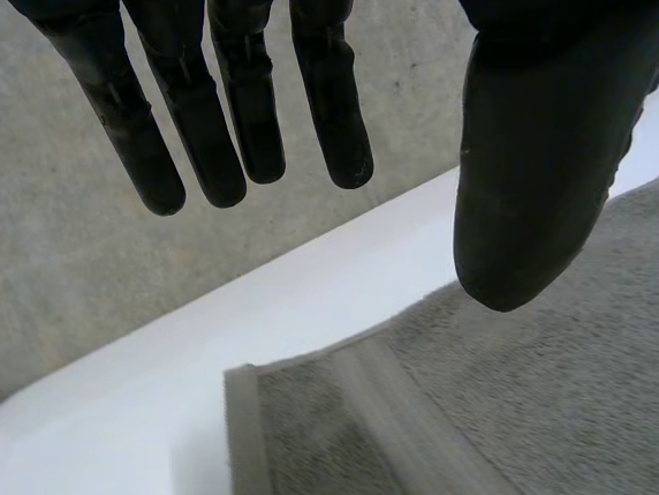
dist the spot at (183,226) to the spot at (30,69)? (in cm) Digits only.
24.4

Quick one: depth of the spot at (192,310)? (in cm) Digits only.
56.9

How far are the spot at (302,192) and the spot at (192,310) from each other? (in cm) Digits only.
21.9

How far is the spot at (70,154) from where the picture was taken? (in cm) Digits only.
52.6

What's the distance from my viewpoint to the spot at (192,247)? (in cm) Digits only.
59.5

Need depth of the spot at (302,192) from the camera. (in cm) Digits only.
63.8

